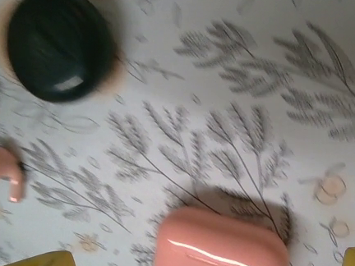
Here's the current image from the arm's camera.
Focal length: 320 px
How should the jaws travel relative to themselves to get to the disc seen at (59,44)? [cm] Leave out the unit. Positive means left and up and forward. (+6, +5, +7)
What is the remaining forward travel for the fingers to reach the salmon-pink charging case seen at (221,262)? [cm] Leave out the unit. 3
